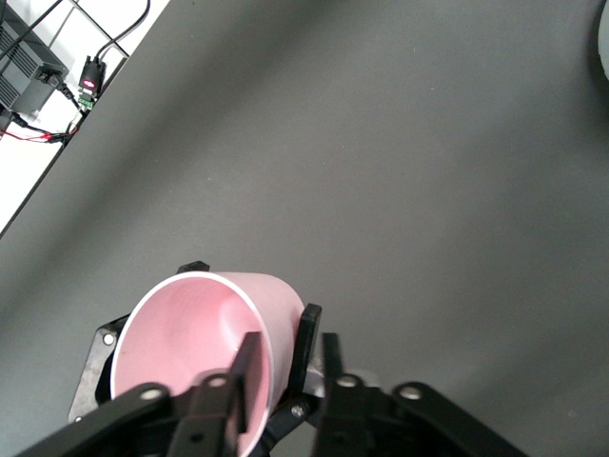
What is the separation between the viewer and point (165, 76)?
0.631 meters

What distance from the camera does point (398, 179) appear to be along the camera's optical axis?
61.5 cm

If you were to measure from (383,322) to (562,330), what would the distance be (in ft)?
1.014

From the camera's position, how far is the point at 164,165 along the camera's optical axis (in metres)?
0.671

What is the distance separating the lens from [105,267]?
743 mm

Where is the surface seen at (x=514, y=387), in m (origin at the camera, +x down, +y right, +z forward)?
(0.290, 0.382, 0.673)

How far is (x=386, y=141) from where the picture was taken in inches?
23.75

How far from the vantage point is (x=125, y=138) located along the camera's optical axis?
0.668 m

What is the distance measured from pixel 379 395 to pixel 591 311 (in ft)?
2.252

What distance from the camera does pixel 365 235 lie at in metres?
0.647

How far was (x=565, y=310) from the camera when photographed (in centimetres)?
62.6

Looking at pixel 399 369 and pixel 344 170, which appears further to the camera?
pixel 399 369

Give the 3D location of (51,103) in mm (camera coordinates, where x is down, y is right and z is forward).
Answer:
(-234, -471, 673)

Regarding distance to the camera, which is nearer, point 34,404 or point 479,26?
point 479,26

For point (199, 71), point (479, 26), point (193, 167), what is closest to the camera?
point (479, 26)

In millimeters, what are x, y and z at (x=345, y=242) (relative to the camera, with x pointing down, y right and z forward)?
(22, 69, 656)

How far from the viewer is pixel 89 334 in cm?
79.0

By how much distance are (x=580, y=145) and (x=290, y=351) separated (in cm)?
60.9

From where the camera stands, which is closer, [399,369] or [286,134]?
[286,134]

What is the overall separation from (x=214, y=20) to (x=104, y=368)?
0.582m

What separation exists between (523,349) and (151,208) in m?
0.730

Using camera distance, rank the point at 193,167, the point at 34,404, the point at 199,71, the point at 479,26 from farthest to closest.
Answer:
the point at 34,404 → the point at 193,167 → the point at 199,71 → the point at 479,26

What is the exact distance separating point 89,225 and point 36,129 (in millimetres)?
200
